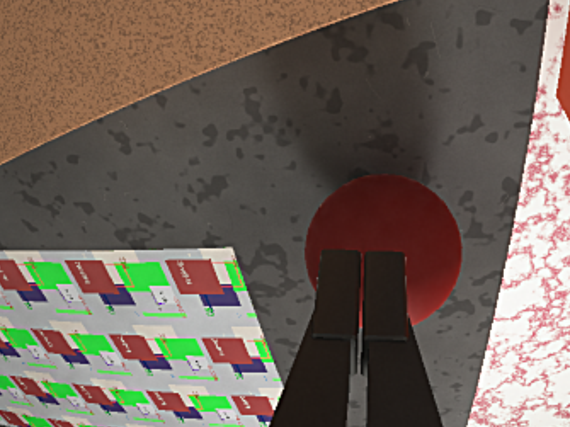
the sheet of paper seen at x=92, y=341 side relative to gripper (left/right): Left
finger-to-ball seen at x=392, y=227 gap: 55 mm
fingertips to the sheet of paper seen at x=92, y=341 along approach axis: 92 mm
